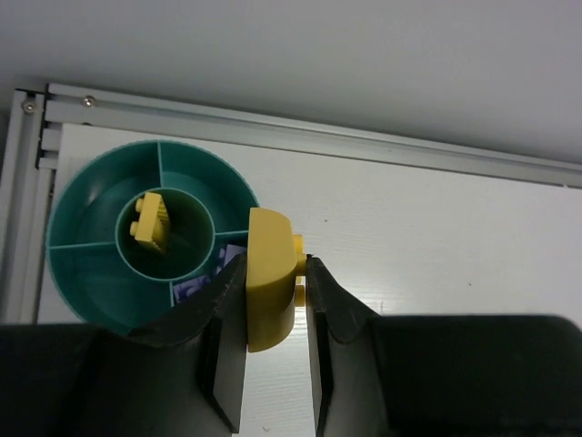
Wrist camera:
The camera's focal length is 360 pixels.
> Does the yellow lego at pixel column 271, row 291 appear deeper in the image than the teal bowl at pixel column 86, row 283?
Nope
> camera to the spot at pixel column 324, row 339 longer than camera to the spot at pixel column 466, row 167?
Nope
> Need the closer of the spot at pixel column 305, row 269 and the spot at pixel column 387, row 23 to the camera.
The spot at pixel column 305, row 269
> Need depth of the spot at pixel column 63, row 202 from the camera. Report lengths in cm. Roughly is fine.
About 24 cm
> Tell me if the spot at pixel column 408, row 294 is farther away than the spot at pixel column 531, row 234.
Nope
